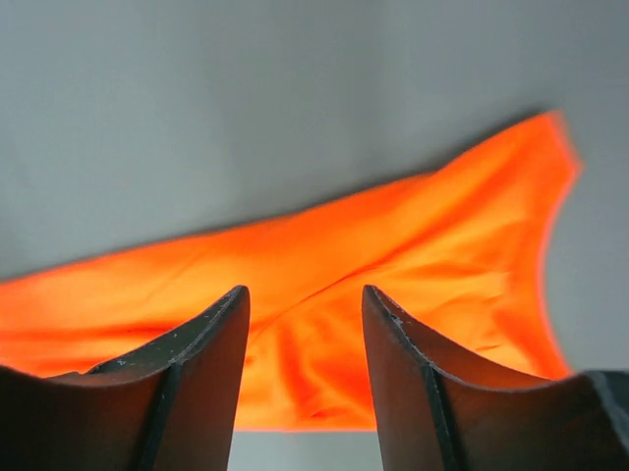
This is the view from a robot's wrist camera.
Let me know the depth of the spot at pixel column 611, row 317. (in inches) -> approx. 9.3 in
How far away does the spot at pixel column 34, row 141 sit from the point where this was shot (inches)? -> approx. 12.1 in
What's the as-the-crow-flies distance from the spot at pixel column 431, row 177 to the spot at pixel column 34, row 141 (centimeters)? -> approx. 30.9 cm
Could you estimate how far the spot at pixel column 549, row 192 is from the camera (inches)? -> approx. 8.3 in
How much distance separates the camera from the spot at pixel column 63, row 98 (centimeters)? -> approx. 28.4 cm
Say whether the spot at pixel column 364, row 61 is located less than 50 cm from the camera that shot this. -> yes
